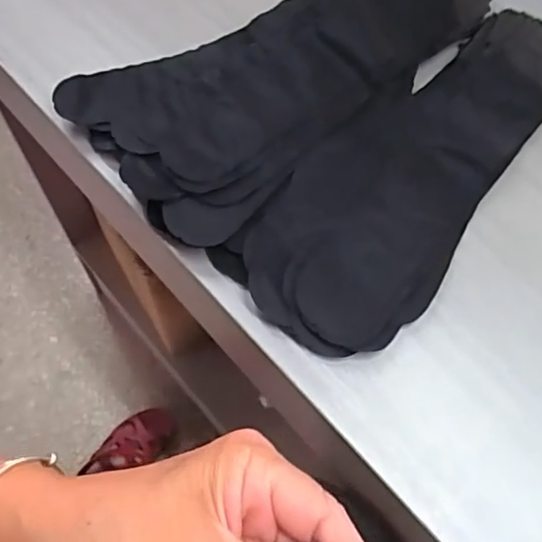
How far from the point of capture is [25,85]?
52.3cm

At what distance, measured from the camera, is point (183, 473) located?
0.237 meters

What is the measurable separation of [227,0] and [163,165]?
9.39 inches

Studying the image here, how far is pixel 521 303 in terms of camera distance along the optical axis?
1.495 feet

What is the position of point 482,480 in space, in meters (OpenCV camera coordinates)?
(0.143, 0.141, 0.397)

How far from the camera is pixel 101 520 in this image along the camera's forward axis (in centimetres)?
22.8

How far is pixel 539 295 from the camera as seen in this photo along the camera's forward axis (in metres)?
0.458

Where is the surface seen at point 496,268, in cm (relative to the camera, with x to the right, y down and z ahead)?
(18.4, -0.3, 46.4)

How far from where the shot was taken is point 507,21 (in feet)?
1.855

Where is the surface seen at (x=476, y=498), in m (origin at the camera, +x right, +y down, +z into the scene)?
(0.137, 0.150, 0.392)

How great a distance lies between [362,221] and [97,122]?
0.789 ft

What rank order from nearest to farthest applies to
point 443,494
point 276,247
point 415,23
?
1. point 443,494
2. point 276,247
3. point 415,23

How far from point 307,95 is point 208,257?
170mm

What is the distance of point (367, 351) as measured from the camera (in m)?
0.415

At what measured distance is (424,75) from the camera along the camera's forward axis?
1.807ft

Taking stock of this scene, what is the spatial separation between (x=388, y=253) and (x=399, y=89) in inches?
6.70

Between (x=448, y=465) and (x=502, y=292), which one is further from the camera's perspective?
(x=502, y=292)

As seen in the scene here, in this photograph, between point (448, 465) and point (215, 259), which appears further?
point (215, 259)

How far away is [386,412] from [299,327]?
0.283 ft

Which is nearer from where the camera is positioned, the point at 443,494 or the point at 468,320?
the point at 443,494

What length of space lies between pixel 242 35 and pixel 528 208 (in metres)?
0.307

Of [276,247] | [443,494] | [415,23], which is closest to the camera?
[443,494]

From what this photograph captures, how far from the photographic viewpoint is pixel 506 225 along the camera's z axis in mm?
477
